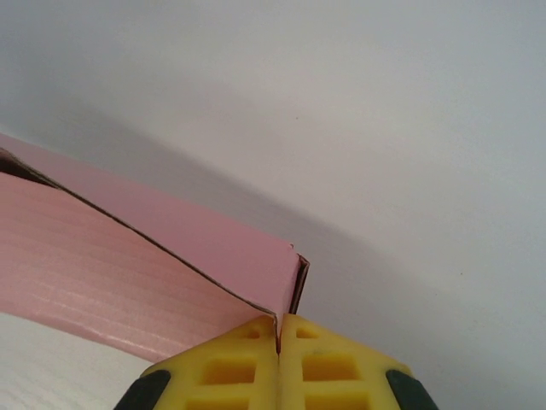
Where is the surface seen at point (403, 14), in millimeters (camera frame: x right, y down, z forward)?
(121, -179, 311)

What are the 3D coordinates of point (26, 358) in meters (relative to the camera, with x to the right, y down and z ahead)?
(-0.131, 0.081, 0.174)

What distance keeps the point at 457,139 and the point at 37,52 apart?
34.1 centimetres

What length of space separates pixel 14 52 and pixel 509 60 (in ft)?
1.376

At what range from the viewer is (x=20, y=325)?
0.180 m

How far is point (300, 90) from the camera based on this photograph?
0.867 feet

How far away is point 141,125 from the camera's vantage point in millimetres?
243

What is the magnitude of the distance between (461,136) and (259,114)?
155 mm

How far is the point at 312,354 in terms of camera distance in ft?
0.232

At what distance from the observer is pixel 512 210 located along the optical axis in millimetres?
227

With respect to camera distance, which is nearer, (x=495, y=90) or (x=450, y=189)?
(x=450, y=189)

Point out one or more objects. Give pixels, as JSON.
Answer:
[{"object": "box", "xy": [102, 274]}]

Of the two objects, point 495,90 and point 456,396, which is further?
point 495,90

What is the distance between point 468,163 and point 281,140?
13.9 centimetres

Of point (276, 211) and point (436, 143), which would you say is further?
point (436, 143)

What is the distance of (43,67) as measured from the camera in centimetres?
26.2

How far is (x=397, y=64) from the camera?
0.926ft

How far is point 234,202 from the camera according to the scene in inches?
8.68
